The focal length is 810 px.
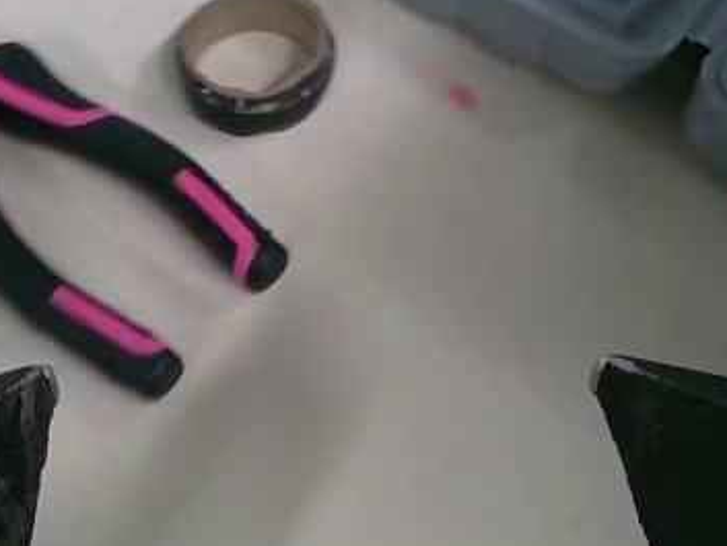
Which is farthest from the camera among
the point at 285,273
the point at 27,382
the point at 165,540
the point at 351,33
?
the point at 351,33

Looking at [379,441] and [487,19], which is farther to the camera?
[487,19]

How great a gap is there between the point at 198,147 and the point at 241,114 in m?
0.014

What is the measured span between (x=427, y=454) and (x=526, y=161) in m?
0.081

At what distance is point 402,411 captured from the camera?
0.176 m

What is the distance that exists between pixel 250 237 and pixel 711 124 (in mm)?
111

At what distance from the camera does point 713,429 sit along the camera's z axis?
8.2 cm

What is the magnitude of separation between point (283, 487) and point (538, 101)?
0.396 ft

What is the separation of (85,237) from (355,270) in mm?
64

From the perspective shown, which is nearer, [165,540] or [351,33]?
[165,540]

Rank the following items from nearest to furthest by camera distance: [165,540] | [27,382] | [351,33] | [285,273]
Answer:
[27,382]
[165,540]
[285,273]
[351,33]

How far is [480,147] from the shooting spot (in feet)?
0.694

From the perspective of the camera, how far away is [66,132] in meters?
0.184

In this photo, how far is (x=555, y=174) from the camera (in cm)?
21.0

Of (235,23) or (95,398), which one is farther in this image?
(235,23)

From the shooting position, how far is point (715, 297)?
0.198 metres

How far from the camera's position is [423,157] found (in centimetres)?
20.8

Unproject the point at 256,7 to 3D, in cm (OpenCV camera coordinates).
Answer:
(-2.8, -7.1, 21.7)

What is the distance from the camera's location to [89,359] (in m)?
0.164

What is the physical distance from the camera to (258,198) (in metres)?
0.197

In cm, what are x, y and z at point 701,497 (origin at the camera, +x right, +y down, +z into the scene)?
(3.4, 2.3, 8.5)

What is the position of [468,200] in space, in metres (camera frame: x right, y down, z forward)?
(0.026, -0.017, 0.203)

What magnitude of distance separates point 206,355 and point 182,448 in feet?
0.071
